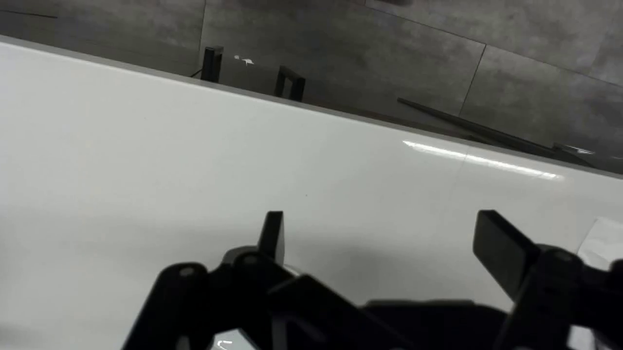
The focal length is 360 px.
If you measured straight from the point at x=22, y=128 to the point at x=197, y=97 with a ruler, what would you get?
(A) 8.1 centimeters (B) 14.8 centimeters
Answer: B
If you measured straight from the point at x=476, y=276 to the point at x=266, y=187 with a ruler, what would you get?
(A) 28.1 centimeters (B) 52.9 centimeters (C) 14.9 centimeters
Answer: A
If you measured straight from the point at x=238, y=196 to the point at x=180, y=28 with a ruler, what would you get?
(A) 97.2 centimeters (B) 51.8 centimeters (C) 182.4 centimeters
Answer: A
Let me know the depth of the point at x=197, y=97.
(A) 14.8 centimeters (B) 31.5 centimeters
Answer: B
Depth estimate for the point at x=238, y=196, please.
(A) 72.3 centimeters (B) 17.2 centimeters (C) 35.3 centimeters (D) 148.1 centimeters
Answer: C
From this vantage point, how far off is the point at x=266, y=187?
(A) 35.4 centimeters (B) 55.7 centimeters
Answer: A
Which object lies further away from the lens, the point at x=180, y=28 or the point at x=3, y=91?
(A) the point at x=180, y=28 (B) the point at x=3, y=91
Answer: A
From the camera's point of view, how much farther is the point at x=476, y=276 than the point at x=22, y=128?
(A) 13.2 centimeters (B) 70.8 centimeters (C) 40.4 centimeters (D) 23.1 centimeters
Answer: A
